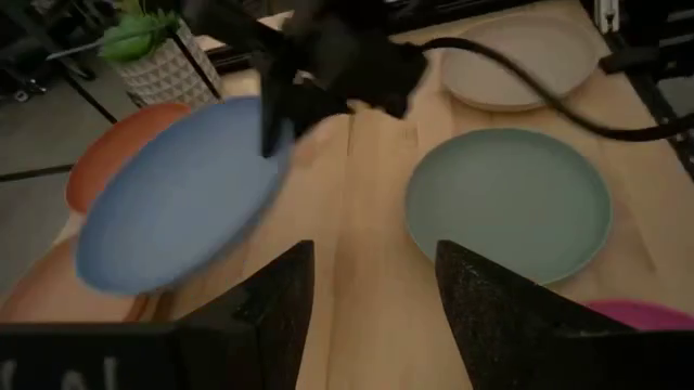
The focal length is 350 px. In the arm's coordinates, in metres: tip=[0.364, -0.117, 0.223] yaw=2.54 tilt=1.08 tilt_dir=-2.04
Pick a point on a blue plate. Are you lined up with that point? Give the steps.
Blue plate: pixel (185, 206)
Spot straight below the gripper: below the image
Gap right in the image ≈ -0.177 m
Gap up in the image ≈ 0.131 m
Image right, in the arm's axes = (cos(yaw), sin(yaw)) = (cos(2.54), sin(2.54)) = (-0.824, 0.566)
Image up, in the arm's axes = (-sin(yaw), cos(yaw)) = (-0.566, -0.824)
Move = gap right × image right + gap up × image up = -0.177 × (-0.824, 0.566) + 0.131 × (-0.566, -0.824) = (0.072, -0.208) m
Target = tip + move = (0.364, -0.117) + (0.072, -0.208) = (0.436, -0.325) m
Distance to move = √(0.072² + (-0.208)²) = 0.220 m
Lined up (within 0.02 m)? 0.220 ≥ 0.02, so no
